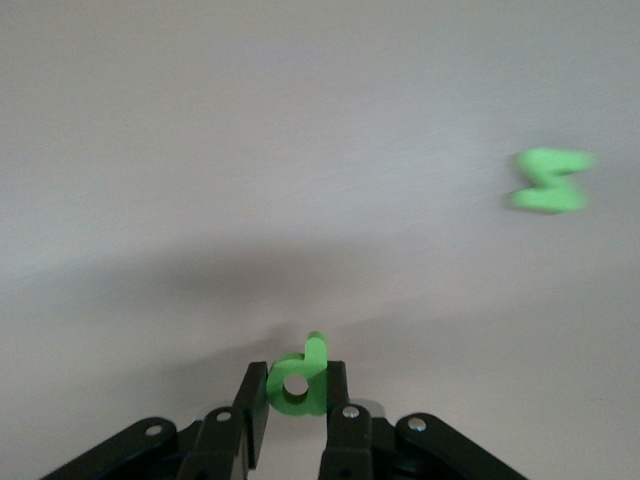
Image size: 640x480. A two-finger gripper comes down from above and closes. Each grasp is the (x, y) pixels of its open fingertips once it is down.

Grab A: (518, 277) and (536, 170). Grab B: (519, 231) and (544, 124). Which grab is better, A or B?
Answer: B

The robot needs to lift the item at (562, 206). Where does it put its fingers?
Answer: [[527, 251], [568, 110]]

